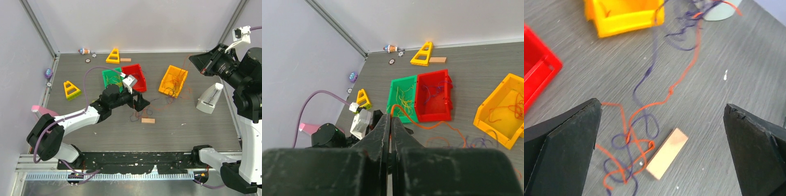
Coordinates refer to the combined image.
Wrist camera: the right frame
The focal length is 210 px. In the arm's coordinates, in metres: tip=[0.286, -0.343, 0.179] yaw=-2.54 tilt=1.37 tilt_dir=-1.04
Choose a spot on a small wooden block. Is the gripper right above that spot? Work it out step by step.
Small wooden block: at (667, 153)
Where the gripper would land: (625, 147)
Error right in the image ≈ 0.059 m
Error up in the image ≈ -0.006 m
Image right, in the arm's axes = (cos(yaw), sin(yaw)) = (cos(-2.54), sin(-2.54)) = (-0.824, -0.566)
Image up, in the arm's axes = (-sin(yaw), cos(yaw)) = (0.566, -0.824)
Move = error right × image right + error up × image up = 0.059 × (-0.824, -0.566) + (-0.006) × (0.566, -0.824) = (-0.052, -0.028) m
Target = tip + move = (0.286, -0.343) + (-0.052, -0.028) = (0.234, -0.371) m
Distance to move = √((-0.052)² + (-0.028)²) = 0.059 m
Lined up (within 0.02 m)? 0.059 ≥ 0.02, so no
